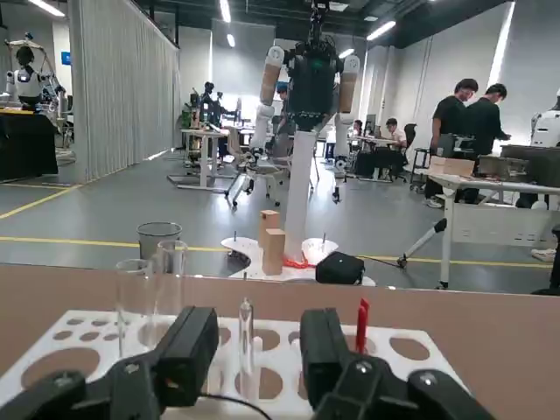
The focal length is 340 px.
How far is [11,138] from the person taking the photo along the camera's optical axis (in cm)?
369.1

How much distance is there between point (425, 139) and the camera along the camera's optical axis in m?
6.572

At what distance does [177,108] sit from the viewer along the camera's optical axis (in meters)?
7.706

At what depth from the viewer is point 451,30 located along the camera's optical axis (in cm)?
605.9

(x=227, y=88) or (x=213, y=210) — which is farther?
(x=227, y=88)

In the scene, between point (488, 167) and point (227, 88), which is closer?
point (488, 167)

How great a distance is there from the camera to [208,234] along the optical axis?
2.814 meters

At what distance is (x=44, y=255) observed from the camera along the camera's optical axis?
6.983 ft

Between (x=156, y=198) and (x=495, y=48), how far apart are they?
5.583 meters

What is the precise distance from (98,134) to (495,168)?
4.385 metres

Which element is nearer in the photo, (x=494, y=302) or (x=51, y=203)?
(x=494, y=302)

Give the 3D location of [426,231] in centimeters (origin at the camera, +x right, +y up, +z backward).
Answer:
(149.0, -18.5, -349.8)

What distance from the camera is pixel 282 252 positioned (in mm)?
1892

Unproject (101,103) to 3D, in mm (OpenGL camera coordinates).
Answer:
(-2339, 1416, -4325)

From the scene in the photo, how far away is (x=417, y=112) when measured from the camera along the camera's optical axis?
6.721 m

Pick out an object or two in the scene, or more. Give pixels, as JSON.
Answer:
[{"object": "red stick", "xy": [360, 324]}]

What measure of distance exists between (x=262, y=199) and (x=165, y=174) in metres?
1.849

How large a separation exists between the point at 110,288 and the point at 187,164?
19.620 feet
